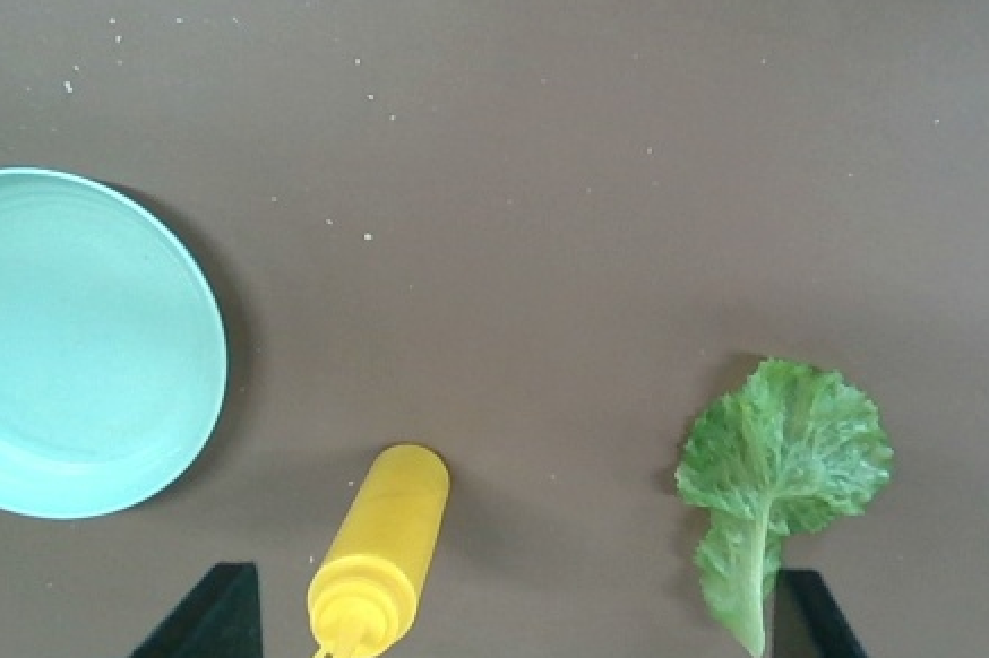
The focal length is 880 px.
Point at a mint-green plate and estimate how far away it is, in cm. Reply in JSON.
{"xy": [41, 335], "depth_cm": 49.3}
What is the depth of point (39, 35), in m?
0.466
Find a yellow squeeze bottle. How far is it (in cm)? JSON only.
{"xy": [363, 595], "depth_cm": 37.2}
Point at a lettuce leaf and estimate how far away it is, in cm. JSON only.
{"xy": [790, 453], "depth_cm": 50.1}
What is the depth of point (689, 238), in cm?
49.7
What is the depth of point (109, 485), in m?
0.501
